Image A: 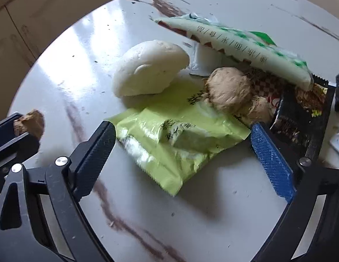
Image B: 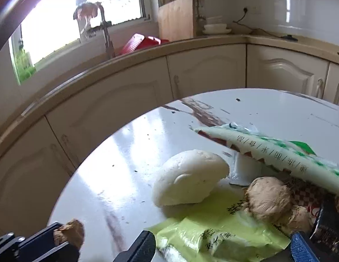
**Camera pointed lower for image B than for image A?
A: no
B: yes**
A

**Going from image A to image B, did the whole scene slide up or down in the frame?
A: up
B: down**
B

